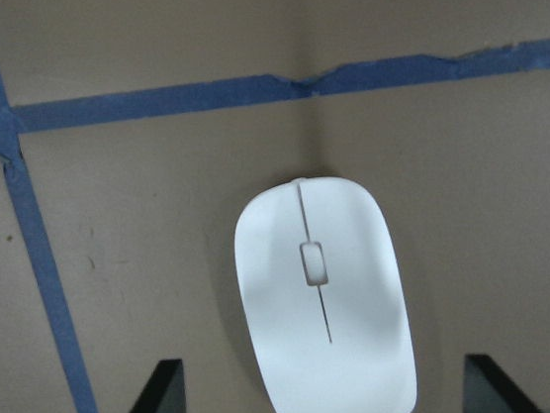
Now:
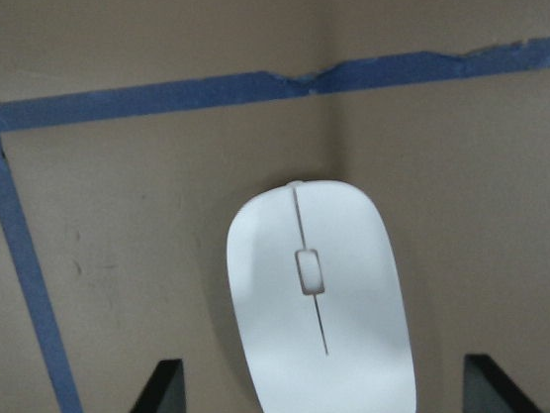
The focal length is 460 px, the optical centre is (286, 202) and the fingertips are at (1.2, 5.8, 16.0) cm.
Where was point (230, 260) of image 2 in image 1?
[238, 254]
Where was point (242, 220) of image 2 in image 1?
[249, 215]
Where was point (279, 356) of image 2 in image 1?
[285, 346]
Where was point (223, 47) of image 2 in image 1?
[229, 52]
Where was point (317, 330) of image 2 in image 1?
[321, 320]
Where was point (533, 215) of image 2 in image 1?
[527, 209]
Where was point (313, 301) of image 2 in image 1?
[317, 292]
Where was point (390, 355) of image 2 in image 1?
[391, 344]
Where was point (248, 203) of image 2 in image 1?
[255, 199]
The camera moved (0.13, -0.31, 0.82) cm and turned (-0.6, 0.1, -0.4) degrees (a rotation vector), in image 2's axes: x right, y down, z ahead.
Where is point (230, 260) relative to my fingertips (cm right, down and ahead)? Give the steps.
Match in image 1: (238, 254)
Lens distortion: small
Without the rotation = (238, 254) rotated by (0.6, -0.1, 0.4) degrees = (237, 249)
Disparity in y = 249 - 260 = -11 px
Pixels from centre = 249 - 202 = 47 px
Depth = (focal length * move down - pixels from centre * move ahead) / disparity = (460 * (-0.31) - 47 * 0.82) / (-11) = (-142.6 - 38.54) / (-11) = -181.14 / (-11) = 16.5 cm
Right of the camera = (x - centre x) * depth / focal length = (230 - 286) * 16.5 / 460 = -2.0 cm
Down from the camera = (y - centre y) * depth / focal length = (260 - 202) * 16.5 / 460 = 2.1 cm
From the fingertips = (right, down, depth) - fingertips = (-2.0, 2.1, 16.5) - (1.2, 5.8, 16.0) = (-3.2, -3.7, 0.5) cm
If I closed now, would that point be between the fingertips? no
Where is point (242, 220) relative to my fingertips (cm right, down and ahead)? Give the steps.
Match in image 1: (249, 215)
Lens distortion: small
Without the rotation = (249, 215) rotated by (0.6, -0.1, 0.4) degrees = (248, 210)
Disparity in y = 210 - 220 = -10 px
Pixels from centre = 210 - 202 = 8 px
Depth = (focal length * move down - pixels from centre * move ahead) / disparity = (460 * (-0.31) - 8 * 0.82) / (-10) = (-142.6 - 6.56) / (-10) = -149.16 / (-10) = 14.9 cm
Right of the camera = (x - centre x) * depth / focal length = (242 - 286) * 14.9 / 460 = -1.4 cm
Down from the camera = (y - centre y) * depth / focal length = (220 - 202) * 14.9 / 460 = 0.6 cm
From the fingertips = (right, down, depth) - fingertips = (-1.4, 0.6, 14.9) - (1.2, 5.8, 16.0) = (-2.6, -5.2, -1.1) cm
If I closed now, would that point be between the fingertips? no
